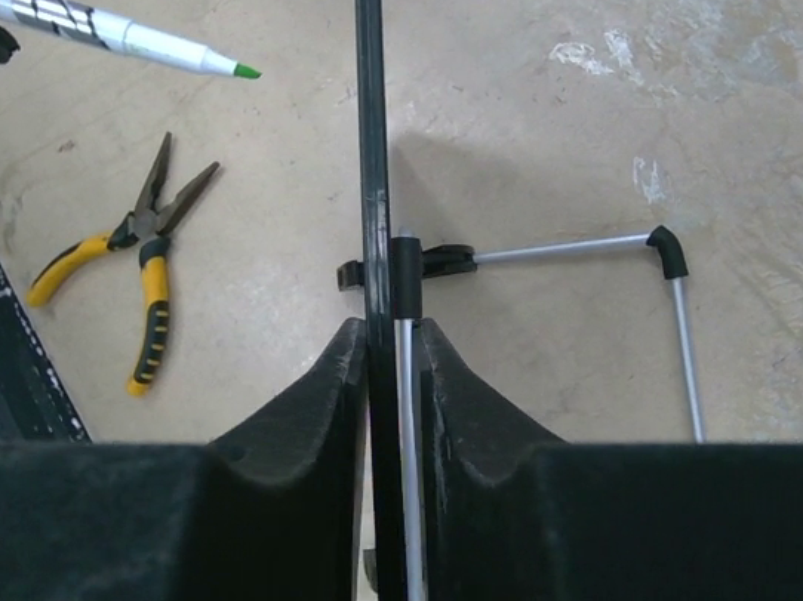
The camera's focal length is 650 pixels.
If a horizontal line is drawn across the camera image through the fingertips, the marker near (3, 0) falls above it.
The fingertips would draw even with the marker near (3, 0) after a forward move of 3.1 in.
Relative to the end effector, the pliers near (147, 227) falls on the left.
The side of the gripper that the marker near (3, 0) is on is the left.
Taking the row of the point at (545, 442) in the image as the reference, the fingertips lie above it.
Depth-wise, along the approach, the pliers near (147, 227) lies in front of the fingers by 8.2 in.
